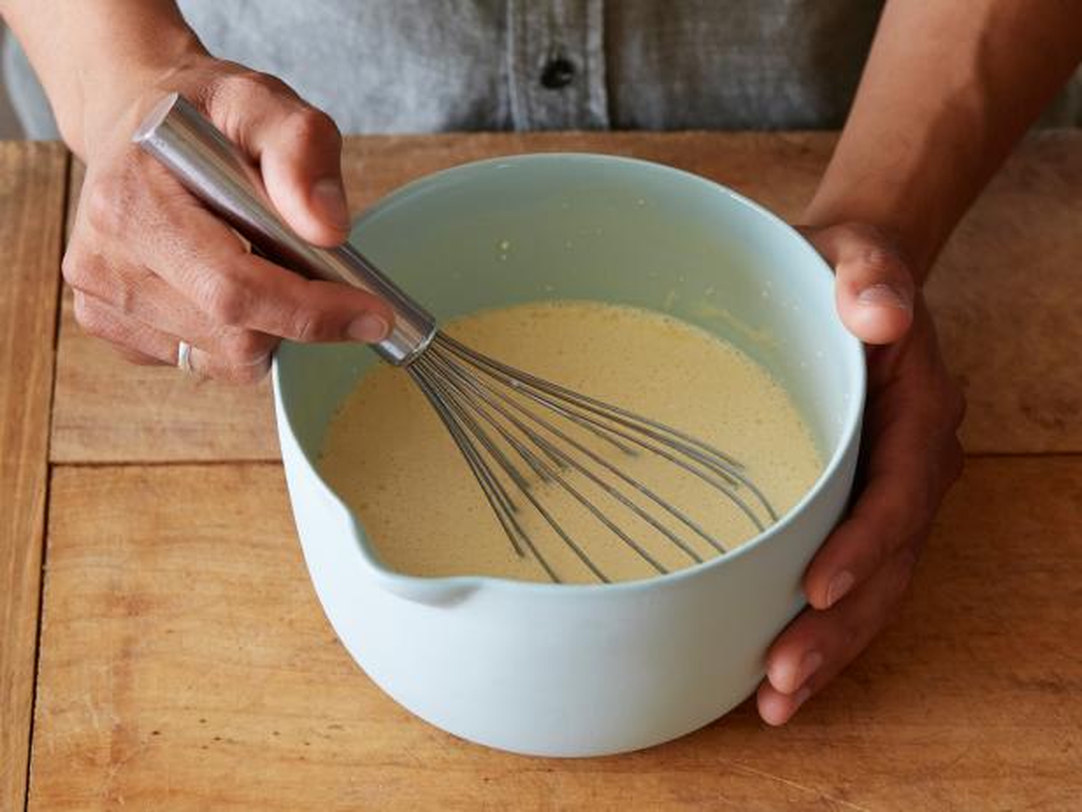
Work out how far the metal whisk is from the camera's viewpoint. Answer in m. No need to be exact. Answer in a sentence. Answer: The metal whisk sits about 0.77 m away.
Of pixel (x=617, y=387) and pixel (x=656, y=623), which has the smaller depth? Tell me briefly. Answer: Pixel (x=656, y=623), I think.
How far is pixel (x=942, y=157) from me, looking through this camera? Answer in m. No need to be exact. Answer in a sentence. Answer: It's 0.83 m away.
